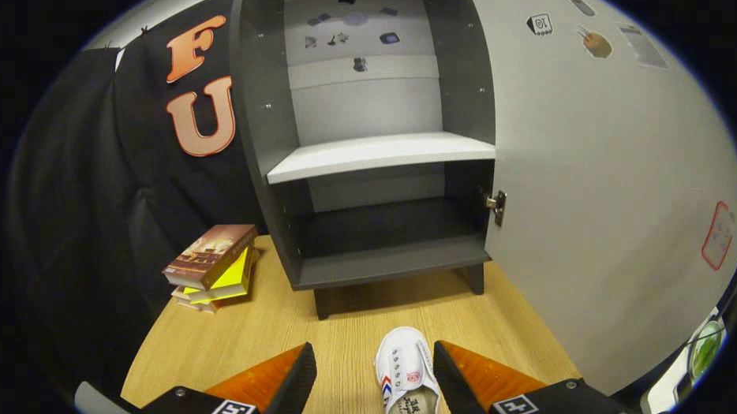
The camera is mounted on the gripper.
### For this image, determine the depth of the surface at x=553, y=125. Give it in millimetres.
About 213 mm

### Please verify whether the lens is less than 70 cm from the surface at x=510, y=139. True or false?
True

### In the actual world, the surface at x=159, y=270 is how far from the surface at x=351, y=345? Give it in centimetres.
About 89.2 cm

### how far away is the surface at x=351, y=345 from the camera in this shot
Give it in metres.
About 0.392 m

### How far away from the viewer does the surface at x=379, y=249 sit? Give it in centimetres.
About 46.9 cm

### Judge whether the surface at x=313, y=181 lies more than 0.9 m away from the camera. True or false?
False

